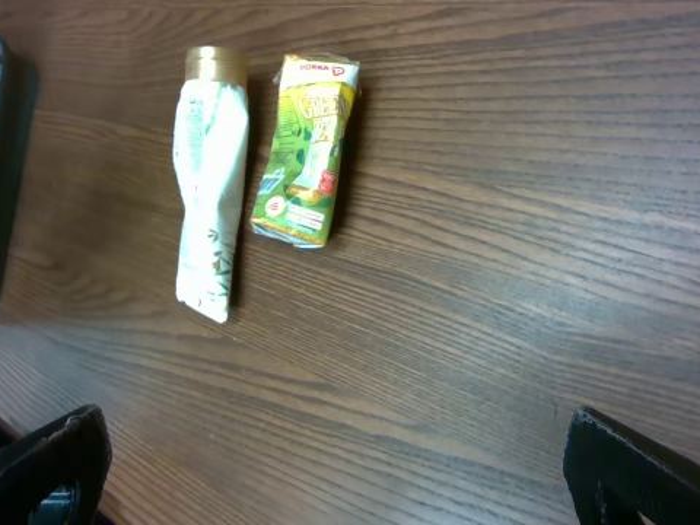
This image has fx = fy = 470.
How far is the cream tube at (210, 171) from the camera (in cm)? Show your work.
Actual size ~ 21.1 cm
Endpoints: (210, 47), (210, 317)
Size in the image = 317 - 47 = 270 px
Distance from the camera = focal length * actual size / size in the image = 470 * 21.1 / 270 = 36.7 cm
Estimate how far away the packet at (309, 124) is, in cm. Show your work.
Actual size ~ 13.3 cm
Endpoints: (286, 241), (324, 54)
Size in the image = sqrt((324 - 286)**2 + (241 - 54)**2) = 191 px
Distance from the camera = focal length * actual size / size in the image = 470 * 13.3 / 191 = 32.7 cm
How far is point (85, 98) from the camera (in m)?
0.53
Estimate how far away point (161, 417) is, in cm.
42.2
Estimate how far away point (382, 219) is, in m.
0.34
